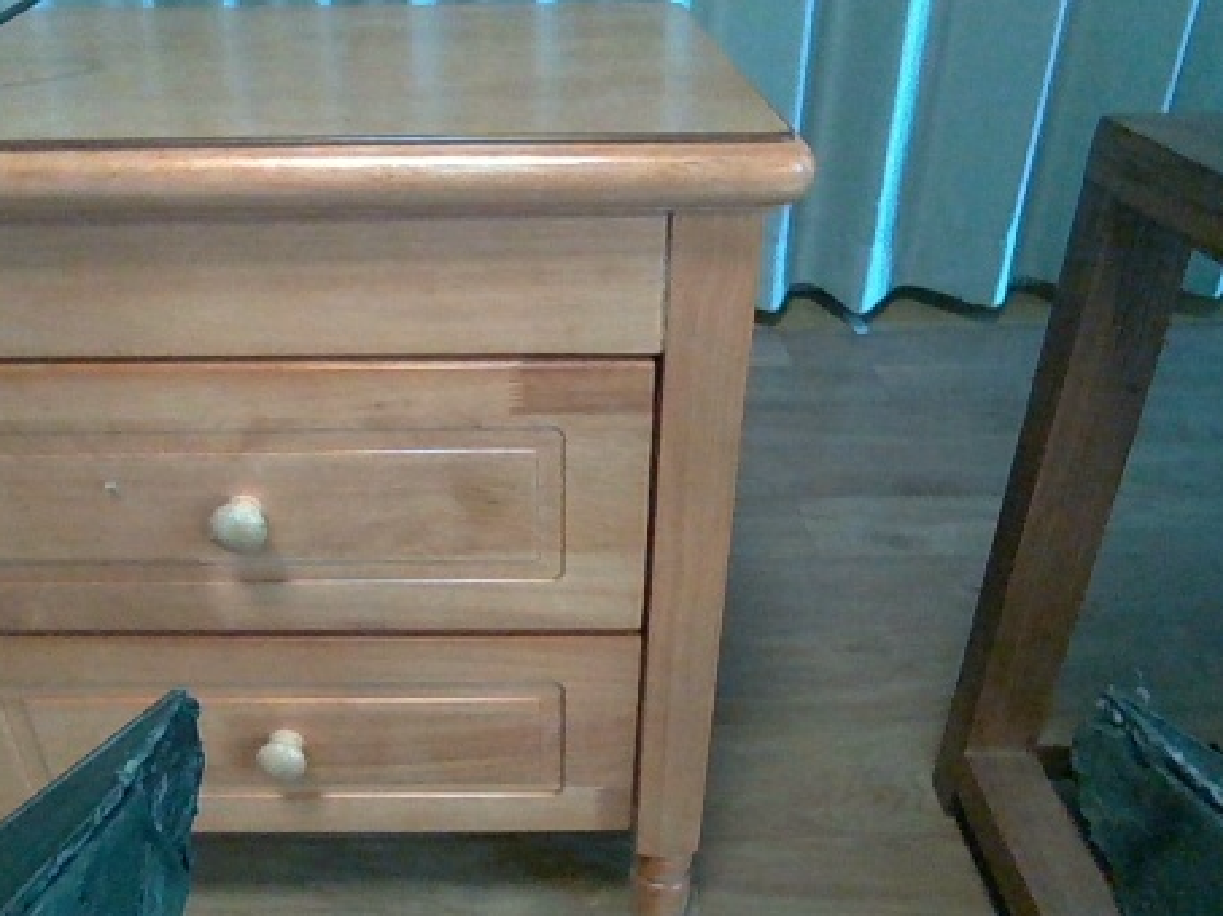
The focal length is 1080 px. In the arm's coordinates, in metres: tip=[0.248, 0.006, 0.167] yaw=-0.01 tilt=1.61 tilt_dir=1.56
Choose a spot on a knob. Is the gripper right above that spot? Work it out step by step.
Knob: pixel (241, 518)
Going straight down, the gripper lands: below the image
Error right in the image ≈ -0.141 m
Error up in the image ≈ 0.332 m
Image right, in the arm's axes = (cos(yaw), sin(yaw)) = (cos(-0.01), sin(-0.01)) = (1.000, -0.010)
Image up, in the arm's axes = (-sin(yaw), cos(yaw)) = (0.010, 1.000)
Move = error right × image right + error up × image up = -0.141 × (1.000, -0.010) + 0.332 × (0.010, 1.000) = (-0.138, 0.333) m
Target = tip + move = (0.248, 0.006) + (-0.138, 0.333) = (0.110, 0.339) m
Distance to move = √((-0.138)² + 0.333²) = 0.360 m
Lined up (within 0.02 m)? 0.360 ≥ 0.02, so no
